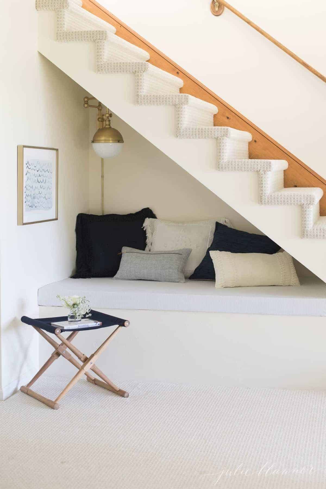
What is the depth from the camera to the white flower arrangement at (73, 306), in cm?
358.2
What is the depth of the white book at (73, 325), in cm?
351.4
